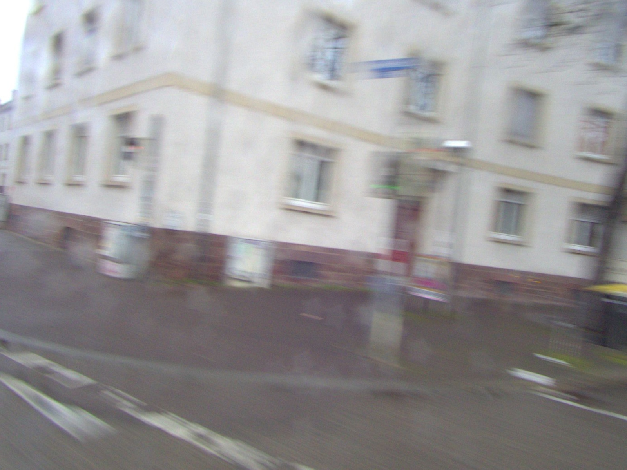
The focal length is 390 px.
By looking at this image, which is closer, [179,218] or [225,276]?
[179,218]

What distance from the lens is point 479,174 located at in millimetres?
11546

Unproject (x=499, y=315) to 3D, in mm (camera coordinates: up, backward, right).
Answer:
(-1884, -9199, 4542)

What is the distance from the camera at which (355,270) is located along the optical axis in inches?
401

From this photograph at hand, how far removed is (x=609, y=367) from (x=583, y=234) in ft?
27.5

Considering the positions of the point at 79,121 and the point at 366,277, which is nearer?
the point at 366,277

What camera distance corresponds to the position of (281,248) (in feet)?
30.5

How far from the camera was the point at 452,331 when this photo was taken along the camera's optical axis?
284 inches

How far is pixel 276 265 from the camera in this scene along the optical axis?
30.4 ft

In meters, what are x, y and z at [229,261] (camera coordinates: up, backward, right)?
(-0.58, -8.71, -1.86)

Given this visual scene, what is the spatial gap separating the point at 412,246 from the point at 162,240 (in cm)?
717

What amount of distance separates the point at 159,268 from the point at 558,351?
25.2ft

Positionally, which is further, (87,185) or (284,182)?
(87,185)

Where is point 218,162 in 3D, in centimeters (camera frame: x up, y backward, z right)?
(151, -853, -205)

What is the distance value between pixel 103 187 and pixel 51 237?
3.79 m

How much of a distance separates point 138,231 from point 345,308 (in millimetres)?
4593

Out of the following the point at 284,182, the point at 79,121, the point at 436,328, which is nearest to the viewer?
the point at 436,328

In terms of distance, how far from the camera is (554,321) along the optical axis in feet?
29.2

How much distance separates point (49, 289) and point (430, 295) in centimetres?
718

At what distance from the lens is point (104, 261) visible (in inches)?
334

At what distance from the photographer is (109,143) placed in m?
9.72

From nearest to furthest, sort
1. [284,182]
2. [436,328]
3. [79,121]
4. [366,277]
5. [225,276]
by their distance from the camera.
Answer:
[436,328]
[225,276]
[284,182]
[366,277]
[79,121]

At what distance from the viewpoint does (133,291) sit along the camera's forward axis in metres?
7.22
